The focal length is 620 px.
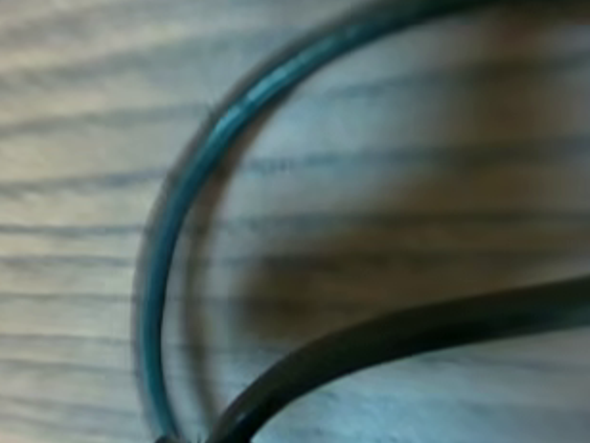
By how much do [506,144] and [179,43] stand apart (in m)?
0.05

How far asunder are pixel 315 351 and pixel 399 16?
56 millimetres

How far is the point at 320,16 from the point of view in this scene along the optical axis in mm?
94

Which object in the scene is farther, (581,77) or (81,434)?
(81,434)

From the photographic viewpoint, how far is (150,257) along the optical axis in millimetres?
110

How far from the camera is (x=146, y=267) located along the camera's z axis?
0.11 meters

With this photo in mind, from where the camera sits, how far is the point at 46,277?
11.5 cm

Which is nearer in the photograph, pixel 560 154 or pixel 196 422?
pixel 560 154

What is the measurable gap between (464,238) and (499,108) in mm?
20

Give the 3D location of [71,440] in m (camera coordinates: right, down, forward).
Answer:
(-0.047, 0.046, 0.126)

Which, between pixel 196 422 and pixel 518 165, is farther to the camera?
pixel 196 422

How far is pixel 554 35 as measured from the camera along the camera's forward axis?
9.0 centimetres

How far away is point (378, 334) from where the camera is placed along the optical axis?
106mm

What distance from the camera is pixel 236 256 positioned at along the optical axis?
0.11 m

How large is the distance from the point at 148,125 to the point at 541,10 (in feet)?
0.20

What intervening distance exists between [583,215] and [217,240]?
56 mm

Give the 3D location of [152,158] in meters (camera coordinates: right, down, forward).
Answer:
(-0.025, -0.011, 0.105)

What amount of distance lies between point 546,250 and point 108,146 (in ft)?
0.24

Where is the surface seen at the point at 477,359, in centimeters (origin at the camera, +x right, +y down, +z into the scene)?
(2.9, 2.3, 10.4)

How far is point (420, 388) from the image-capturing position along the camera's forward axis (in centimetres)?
10.8

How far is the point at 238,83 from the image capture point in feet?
0.32
